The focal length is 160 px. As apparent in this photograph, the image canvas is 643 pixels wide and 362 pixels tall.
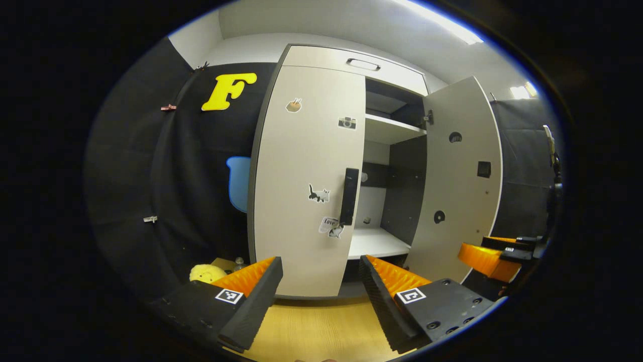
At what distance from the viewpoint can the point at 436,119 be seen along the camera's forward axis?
362 millimetres

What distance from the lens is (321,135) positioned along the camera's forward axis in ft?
1.211

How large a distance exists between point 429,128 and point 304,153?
40.7cm

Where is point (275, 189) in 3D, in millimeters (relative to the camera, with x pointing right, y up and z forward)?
(-107, -14, 364)

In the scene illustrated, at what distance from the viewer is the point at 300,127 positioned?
1.186ft

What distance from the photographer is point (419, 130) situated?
42.7cm

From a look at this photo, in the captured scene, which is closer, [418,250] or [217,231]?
[418,250]

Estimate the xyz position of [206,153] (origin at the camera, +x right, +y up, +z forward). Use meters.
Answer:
(-0.601, 0.184, 0.679)

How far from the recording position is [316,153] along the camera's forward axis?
0.371 m

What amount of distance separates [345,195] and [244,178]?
1.880 ft

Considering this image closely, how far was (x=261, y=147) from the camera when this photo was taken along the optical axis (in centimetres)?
35.1

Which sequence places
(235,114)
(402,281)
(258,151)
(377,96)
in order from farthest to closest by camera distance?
(235,114) → (377,96) → (258,151) → (402,281)

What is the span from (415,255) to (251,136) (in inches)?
35.55

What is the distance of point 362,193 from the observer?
0.690 meters

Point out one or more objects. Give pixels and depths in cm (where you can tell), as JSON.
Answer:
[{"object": "dark vertical handle", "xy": [348, 195], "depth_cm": 35.3}, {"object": "yellow plush toy", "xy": [206, 272], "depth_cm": 41.2}, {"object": "wooden floor", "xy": [321, 327]}]

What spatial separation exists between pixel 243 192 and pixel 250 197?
0.429 meters

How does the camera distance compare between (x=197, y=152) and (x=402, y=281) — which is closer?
(x=402, y=281)

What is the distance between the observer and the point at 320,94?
363mm
